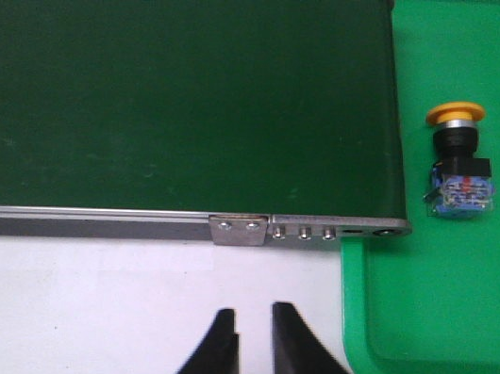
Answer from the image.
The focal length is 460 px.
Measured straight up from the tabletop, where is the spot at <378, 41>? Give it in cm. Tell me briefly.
It's 6.6 cm up.
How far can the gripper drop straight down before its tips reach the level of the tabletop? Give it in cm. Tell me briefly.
I'd estimate 19.0 cm.
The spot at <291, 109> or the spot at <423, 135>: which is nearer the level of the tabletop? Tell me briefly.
The spot at <423, 135> is lower.
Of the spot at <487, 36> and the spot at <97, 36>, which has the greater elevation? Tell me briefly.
The spot at <97, 36> is higher.
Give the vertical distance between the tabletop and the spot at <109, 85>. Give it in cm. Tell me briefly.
Its height is 6.9 cm.
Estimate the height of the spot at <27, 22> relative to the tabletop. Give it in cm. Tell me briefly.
Its height is 7.1 cm.
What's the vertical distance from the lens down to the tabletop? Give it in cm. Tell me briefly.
It's 31.1 cm up.
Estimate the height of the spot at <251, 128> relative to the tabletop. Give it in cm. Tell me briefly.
Its height is 6.6 cm.
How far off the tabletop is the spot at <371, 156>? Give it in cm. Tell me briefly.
It's 6.6 cm up.
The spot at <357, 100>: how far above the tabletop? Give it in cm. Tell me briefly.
It's 6.6 cm up.
